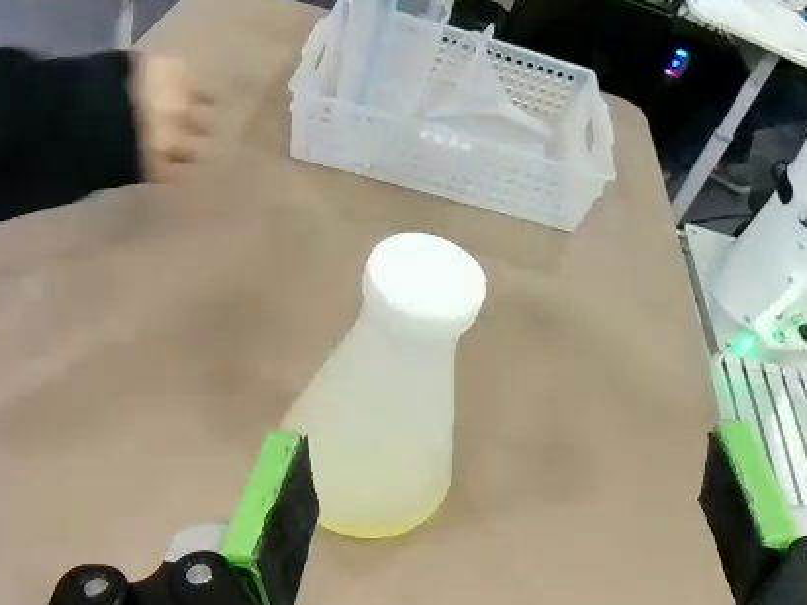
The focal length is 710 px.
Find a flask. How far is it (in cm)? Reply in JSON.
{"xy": [386, 402], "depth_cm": 31.4}
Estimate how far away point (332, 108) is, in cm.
55.3
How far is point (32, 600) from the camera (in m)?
0.266
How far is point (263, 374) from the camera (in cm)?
42.4
